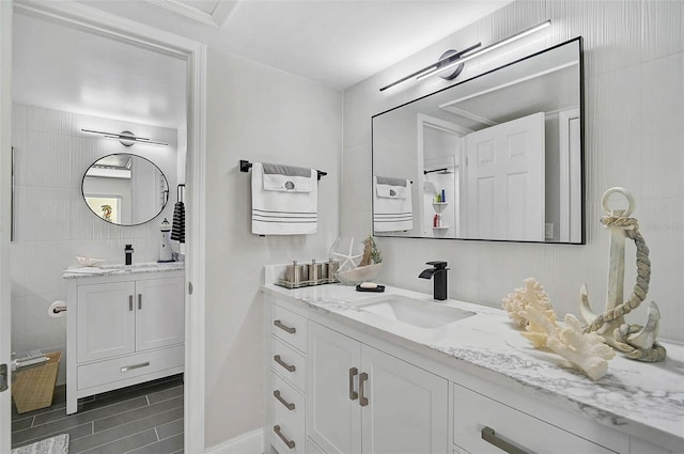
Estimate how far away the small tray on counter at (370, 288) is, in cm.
176.1
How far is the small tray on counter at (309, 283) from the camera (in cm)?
190.8
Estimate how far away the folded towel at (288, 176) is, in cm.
190.2
